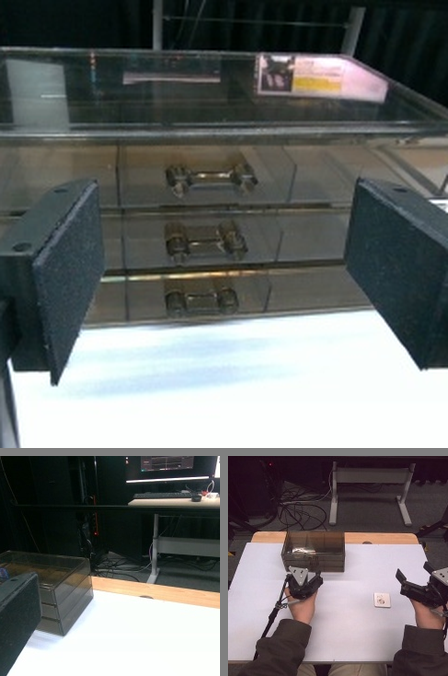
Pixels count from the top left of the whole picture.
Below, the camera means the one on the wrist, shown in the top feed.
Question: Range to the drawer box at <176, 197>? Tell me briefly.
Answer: 16.2 centimetres or so.

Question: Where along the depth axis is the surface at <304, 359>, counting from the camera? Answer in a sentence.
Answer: The depth is 19.8 centimetres.

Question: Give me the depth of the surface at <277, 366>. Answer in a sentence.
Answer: The surface at <277, 366> sits about 19.3 centimetres away.

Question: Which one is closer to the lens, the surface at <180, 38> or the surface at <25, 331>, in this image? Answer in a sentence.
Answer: That would be the surface at <25, 331>.

